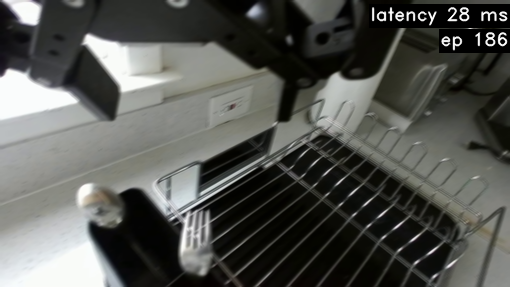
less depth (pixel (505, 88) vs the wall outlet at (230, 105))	The wall outlet at (230, 105).
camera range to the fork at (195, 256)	24.0 cm.
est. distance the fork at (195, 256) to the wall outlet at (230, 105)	48.1 cm.
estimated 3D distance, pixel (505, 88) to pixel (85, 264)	122.7 cm.
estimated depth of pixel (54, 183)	49.5 cm.
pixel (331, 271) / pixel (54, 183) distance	46.2 cm.
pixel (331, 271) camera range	37.3 cm.
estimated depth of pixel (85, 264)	41.1 cm.
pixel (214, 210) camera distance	41.5 cm.
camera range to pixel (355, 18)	8.5 cm.
